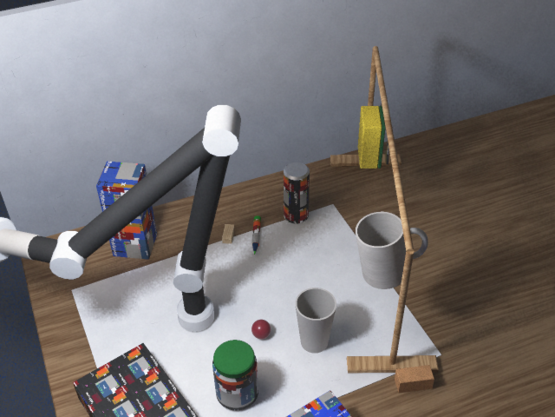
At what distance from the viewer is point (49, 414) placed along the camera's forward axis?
2.370 meters

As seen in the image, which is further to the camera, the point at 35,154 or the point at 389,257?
the point at 35,154

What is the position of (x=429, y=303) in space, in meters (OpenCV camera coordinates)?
(0.293, 0.183, 1.482)

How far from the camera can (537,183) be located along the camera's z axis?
67.64 inches

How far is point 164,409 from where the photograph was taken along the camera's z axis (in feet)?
4.144

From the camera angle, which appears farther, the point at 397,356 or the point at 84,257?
the point at 397,356

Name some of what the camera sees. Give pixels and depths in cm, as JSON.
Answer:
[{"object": "block", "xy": [228, 234], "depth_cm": 159.6}, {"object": "sponge", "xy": [371, 136], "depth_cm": 144.2}]

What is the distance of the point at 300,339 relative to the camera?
4.598 feet

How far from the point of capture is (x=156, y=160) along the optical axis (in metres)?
1.805

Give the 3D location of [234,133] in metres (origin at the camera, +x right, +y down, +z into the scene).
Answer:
(-0.062, -0.108, 1.111)

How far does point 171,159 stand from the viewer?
1.148m

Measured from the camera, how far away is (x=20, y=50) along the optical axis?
149.6 cm

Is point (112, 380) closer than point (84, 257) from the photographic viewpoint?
No

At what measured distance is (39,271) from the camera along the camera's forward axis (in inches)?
61.12

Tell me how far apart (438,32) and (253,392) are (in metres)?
1.032

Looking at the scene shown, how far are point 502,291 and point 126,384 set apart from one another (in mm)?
734

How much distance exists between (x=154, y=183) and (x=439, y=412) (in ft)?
2.034
